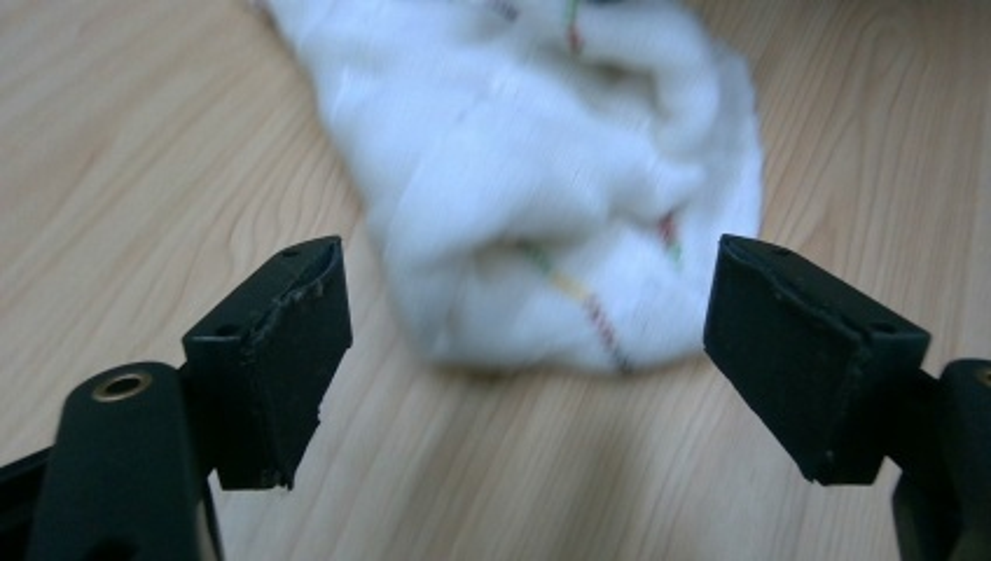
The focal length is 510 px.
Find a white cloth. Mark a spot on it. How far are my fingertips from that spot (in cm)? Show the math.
Where the fingertips would meet: at (541, 289), depth ≈ 11.2 cm
White cloth: at (587, 230), depth ≈ 13.4 cm
Forward = object depth − fingertip depth = 13.4 − 11.2 = 2.2 cm
Right of the fingertips ≈ 1.4 cm
Down from the fingertips ≈ -1.5 cm
Total distance = √(forward² + right² + down²) = √(2.2² + 1.4² + (-1.5)²) = 3.0 cm
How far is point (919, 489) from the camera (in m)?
0.064
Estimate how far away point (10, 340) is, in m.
0.144
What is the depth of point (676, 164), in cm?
14.8
